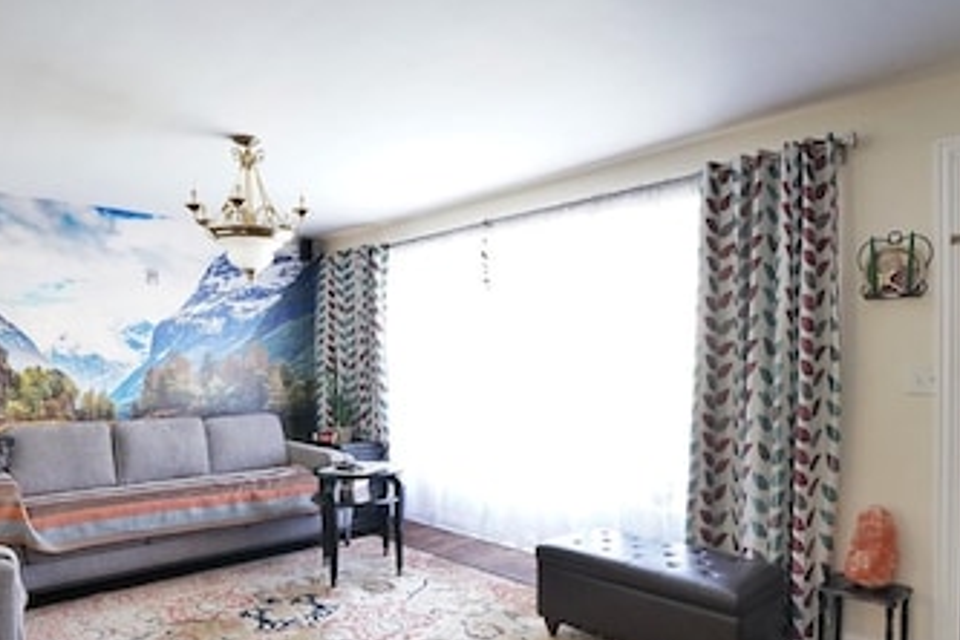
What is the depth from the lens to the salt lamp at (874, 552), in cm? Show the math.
Opposite edges: (871, 505), (872, 588)
Physical span across the view: about 33.4 cm
Apparent span = sqrt((872 - 871)^2 + (588 - 505)^2) = 83 px
Focal length: about 670 px
Depth = focal length * physical span / apparent span = 670 * 33.4 / 83 = 269.6 cm
